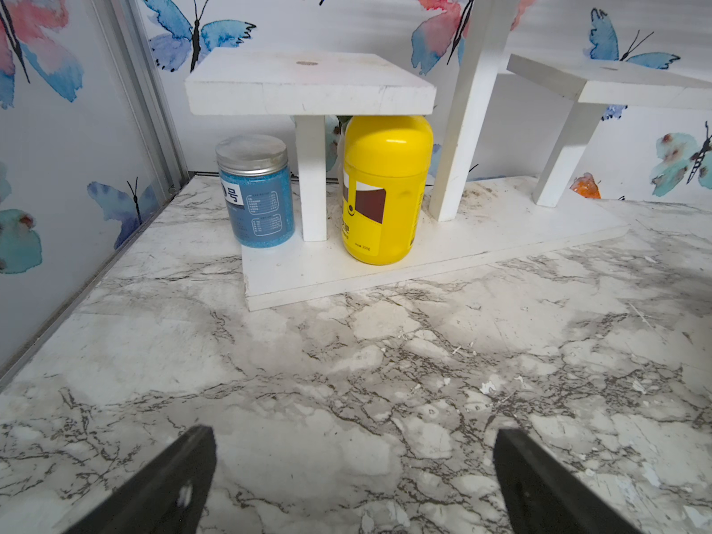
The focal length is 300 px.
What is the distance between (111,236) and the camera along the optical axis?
380 millimetres

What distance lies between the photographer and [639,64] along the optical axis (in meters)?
0.392

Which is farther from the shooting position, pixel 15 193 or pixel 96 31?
pixel 96 31

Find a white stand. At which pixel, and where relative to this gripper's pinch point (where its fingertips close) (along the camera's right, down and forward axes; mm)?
(310, 84), offset (-26, -151, 81)

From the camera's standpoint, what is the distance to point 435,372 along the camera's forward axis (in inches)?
8.87

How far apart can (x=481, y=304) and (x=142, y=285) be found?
314 mm

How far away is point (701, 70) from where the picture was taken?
39.4cm

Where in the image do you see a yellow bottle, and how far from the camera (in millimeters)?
(384, 190), 236 millimeters

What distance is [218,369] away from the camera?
8.55 inches

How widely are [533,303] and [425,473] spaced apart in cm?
18.5

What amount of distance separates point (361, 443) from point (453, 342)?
10.7cm

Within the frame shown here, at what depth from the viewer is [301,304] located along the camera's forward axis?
26.6 cm

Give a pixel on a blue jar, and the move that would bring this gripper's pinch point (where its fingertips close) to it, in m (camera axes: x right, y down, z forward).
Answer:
[255,195], offset (-0.087, -0.111, 0.168)

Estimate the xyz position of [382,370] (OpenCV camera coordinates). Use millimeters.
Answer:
(20, 73, 224)

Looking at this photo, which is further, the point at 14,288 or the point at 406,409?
the point at 14,288

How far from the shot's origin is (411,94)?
7.42 inches

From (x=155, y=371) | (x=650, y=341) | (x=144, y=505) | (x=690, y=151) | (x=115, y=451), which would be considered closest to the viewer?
(x=144, y=505)

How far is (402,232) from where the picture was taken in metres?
0.264

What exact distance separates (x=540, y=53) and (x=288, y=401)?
1.571ft

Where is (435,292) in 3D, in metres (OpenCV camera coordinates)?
(0.077, 0.023, 0.287)
